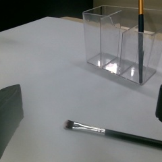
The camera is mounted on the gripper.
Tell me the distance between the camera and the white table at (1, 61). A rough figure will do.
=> 14 inches
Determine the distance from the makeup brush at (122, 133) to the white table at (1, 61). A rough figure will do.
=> 13 inches
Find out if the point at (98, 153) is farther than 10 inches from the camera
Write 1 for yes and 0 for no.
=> 0
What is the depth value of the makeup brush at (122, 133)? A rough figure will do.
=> 7 inches
